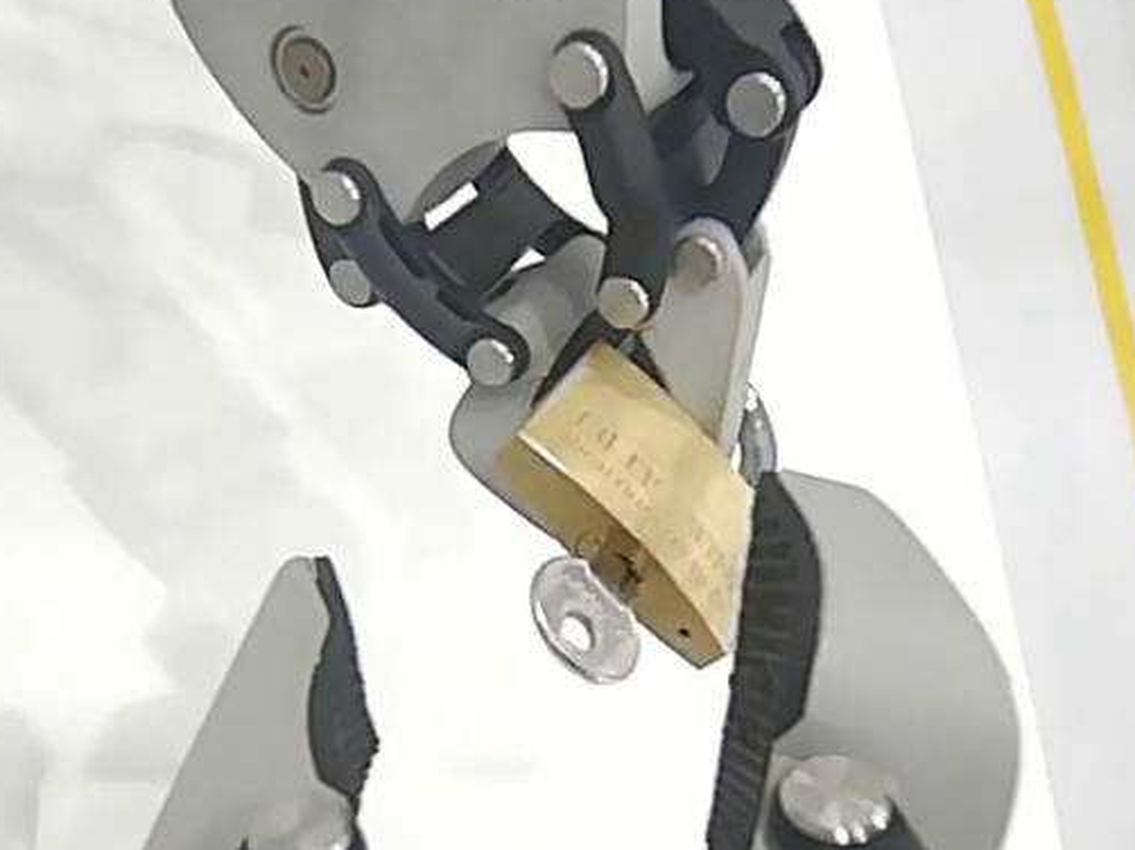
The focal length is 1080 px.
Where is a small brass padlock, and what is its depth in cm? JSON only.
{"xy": [634, 487], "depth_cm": 16.0}
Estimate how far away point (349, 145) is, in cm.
15.5
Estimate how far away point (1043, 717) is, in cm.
168.0
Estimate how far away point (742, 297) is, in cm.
15.8
